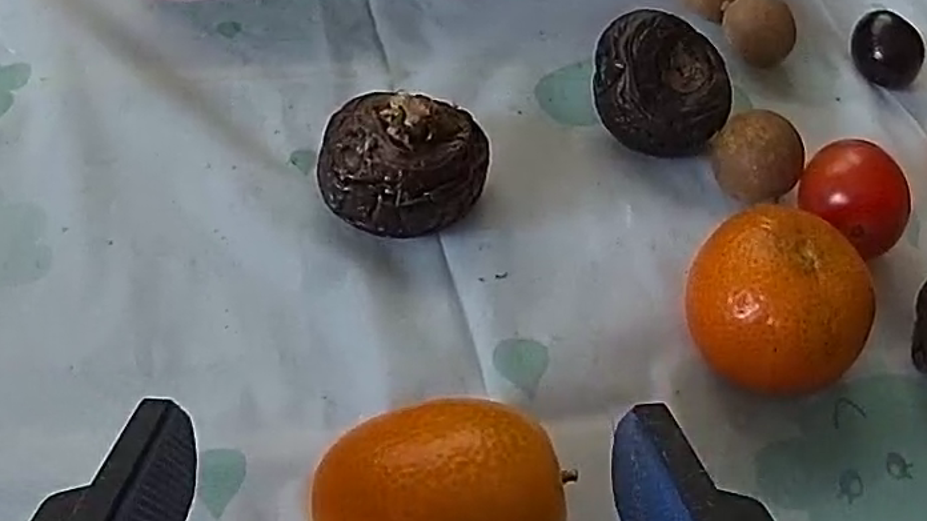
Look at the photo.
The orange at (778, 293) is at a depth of 14.7 cm.
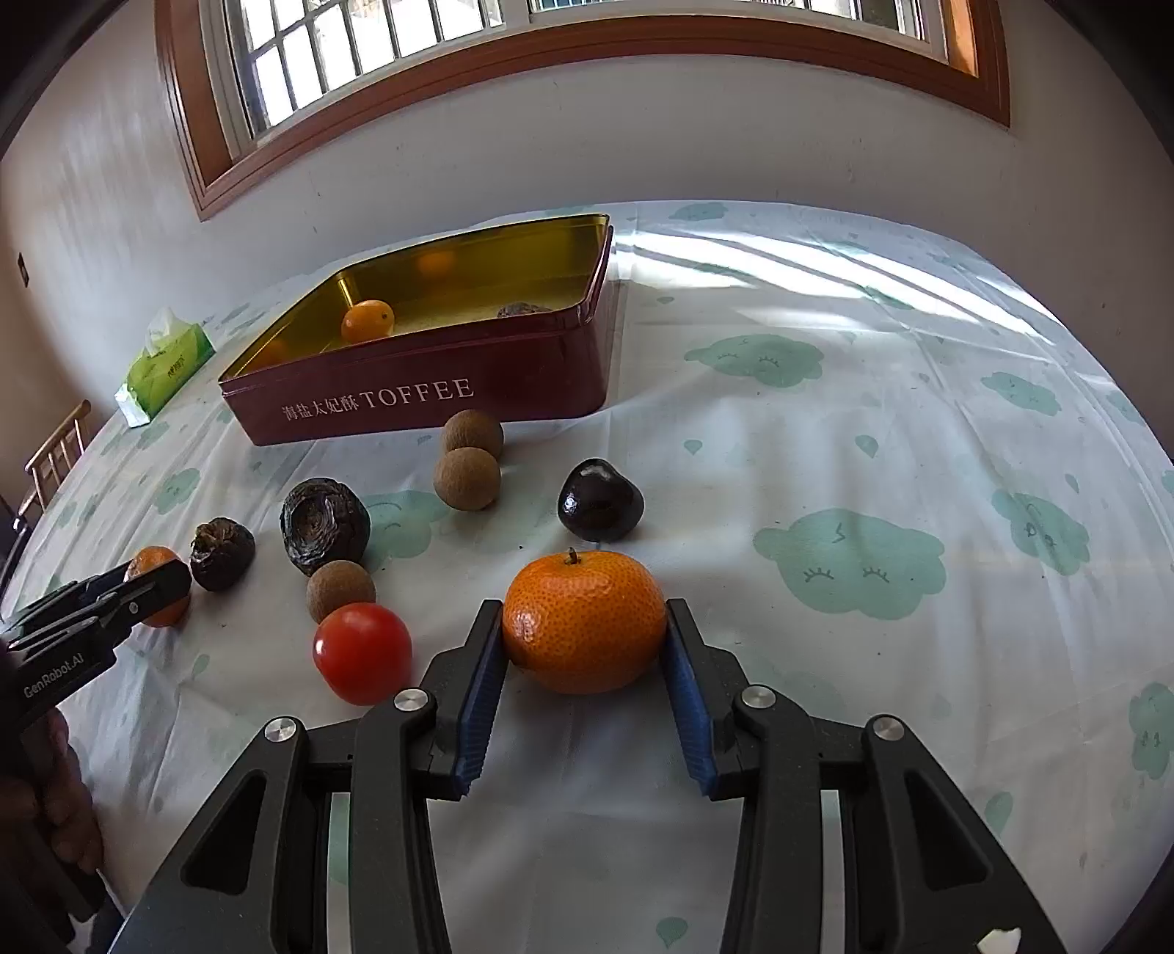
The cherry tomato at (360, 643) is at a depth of 11.0 cm.
